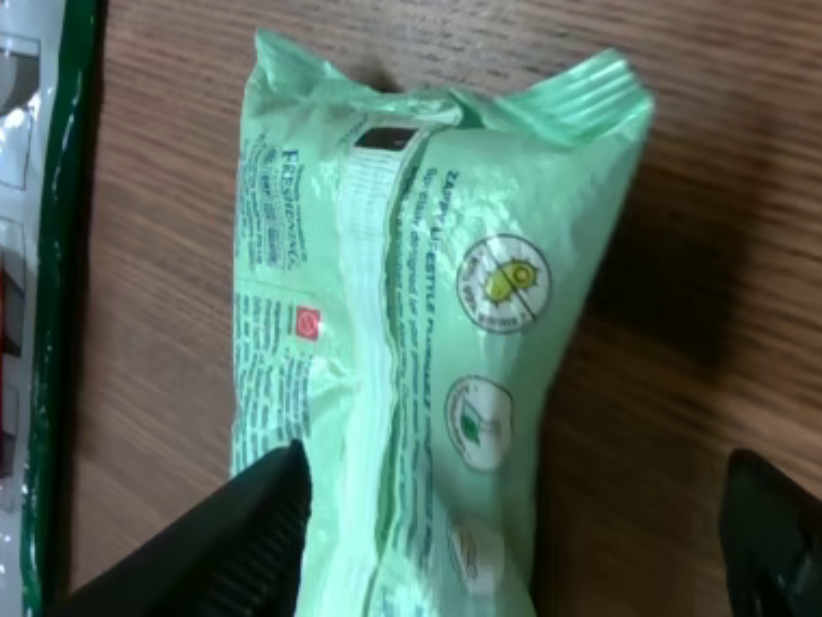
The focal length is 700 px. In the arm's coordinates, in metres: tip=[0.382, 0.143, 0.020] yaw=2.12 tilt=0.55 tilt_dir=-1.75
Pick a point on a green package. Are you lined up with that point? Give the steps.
Green package: at (431, 195)
Where the gripper would land: (521, 475)
Error right in the picture: about -0.011 m
Error up in the picture: about 0.039 m
Picture right, in the arm's axes = (cos(yaw), sin(yaw)) = (cos(2.12), sin(2.12)) = (-0.522, 0.853)
Picture up, in the arm's axes = (-sin(yaw), cos(yaw)) = (-0.853, -0.522)
Move = error right * picture right + error up * picture up = -0.011 * (-0.522, 0.853) + 0.039 * (-0.853, -0.522) = (-0.028, -0.030) m
Goal = tip + move = (0.382, 0.143) + (-0.028, -0.030) = (0.354, 0.113) m
Length of the move = sqrt((-0.028)^2 + (-0.030)^2) = 0.041 m
Lined up (within 0.02 m)? 0.041 >= 0.02, so no
